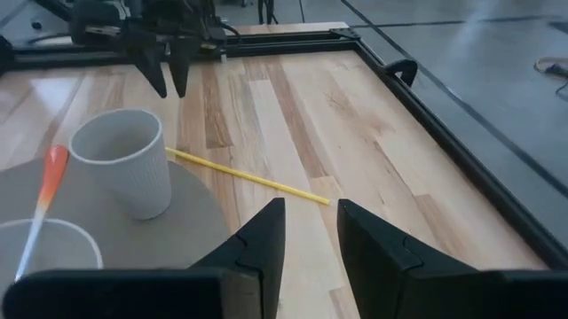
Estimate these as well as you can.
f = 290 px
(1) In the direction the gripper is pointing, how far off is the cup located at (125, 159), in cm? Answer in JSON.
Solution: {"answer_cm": 14.2}
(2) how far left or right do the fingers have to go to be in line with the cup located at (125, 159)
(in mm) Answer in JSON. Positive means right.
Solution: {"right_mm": -152}
